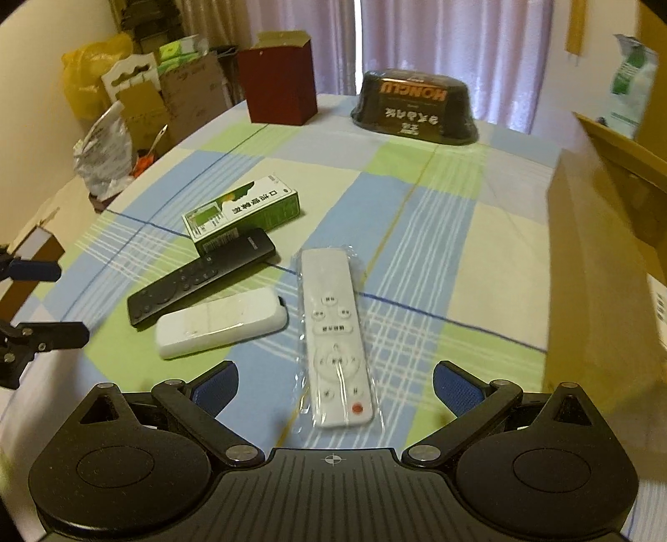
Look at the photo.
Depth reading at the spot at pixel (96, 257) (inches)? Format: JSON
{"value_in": 12.2}

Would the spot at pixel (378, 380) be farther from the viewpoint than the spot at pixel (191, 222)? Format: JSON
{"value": false}

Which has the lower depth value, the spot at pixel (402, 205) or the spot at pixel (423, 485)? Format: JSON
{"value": "spot at pixel (423, 485)"}

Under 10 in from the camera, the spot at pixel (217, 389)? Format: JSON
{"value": true}

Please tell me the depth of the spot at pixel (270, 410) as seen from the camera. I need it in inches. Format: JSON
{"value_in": 7.8}

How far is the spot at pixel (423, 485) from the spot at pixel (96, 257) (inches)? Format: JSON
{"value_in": 16.3}

